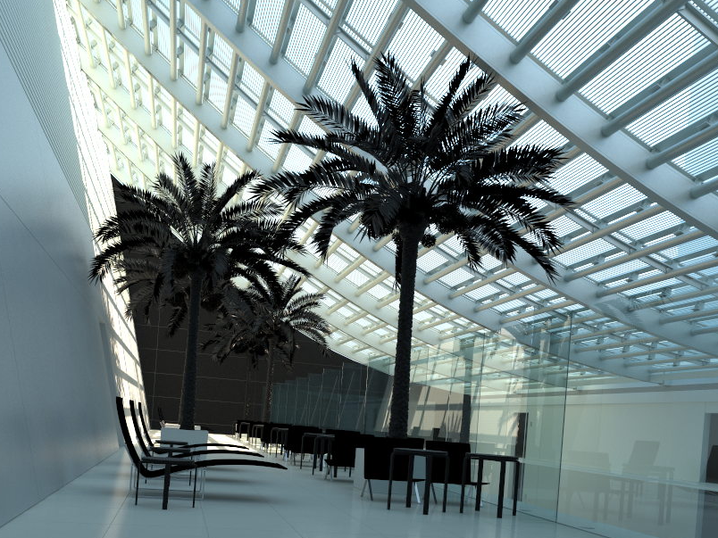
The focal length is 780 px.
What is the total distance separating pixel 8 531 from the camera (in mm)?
5819

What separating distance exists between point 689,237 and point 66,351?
36.9 ft

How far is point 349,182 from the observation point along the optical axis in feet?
42.3

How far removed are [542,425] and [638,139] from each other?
641 centimetres

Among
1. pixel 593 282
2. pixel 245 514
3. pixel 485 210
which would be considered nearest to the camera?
pixel 245 514

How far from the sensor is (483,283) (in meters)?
22.6

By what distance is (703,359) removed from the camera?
708cm

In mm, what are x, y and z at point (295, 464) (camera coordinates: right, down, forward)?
(-1462, 4388, 17266)

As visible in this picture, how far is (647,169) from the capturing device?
13571 millimetres

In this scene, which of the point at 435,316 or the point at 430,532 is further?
the point at 435,316

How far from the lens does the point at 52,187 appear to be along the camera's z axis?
46.0ft

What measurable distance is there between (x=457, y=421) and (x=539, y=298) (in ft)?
37.8

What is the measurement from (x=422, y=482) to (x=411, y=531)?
440 centimetres

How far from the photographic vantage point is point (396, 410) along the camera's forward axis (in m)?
12.4

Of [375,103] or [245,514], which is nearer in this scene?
[245,514]

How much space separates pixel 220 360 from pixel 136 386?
8722 mm

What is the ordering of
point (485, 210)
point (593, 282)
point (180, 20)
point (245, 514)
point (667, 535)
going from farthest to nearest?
1. point (180, 20)
2. point (593, 282)
3. point (485, 210)
4. point (245, 514)
5. point (667, 535)

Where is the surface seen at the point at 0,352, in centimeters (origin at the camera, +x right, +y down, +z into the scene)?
(-331, 77, 724)

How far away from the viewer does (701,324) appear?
721cm

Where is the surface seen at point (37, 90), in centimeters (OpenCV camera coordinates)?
(-550, -297, 1435)

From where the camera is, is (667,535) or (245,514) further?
(245,514)

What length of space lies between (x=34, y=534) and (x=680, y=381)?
19.3 ft

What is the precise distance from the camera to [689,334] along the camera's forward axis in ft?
24.1
